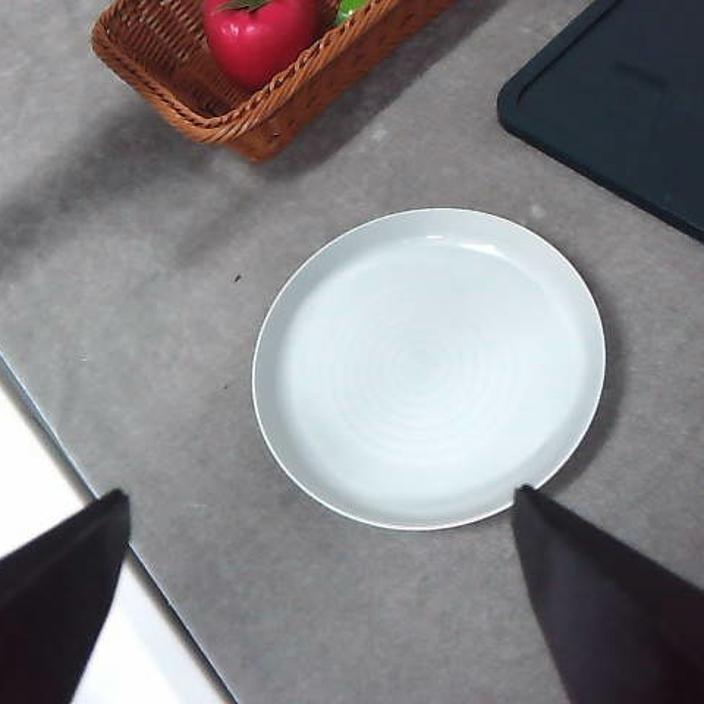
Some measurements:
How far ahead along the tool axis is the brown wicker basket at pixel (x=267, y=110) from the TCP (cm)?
32.6
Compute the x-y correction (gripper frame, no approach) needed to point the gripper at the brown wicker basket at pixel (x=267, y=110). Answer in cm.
3.3 to the left, 6.2 up
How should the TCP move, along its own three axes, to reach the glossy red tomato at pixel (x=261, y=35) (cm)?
3.9 to the left, 10.7 up, 37.5 forward
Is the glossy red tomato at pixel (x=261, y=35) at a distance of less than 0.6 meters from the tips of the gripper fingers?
yes
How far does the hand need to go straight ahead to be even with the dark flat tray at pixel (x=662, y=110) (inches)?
11.9
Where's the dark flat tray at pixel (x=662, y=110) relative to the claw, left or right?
right
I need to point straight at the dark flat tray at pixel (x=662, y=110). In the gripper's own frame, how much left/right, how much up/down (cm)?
19.6 to the right, 6.2 up
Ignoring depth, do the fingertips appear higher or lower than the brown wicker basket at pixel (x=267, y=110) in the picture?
lower
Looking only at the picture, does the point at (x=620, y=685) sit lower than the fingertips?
yes
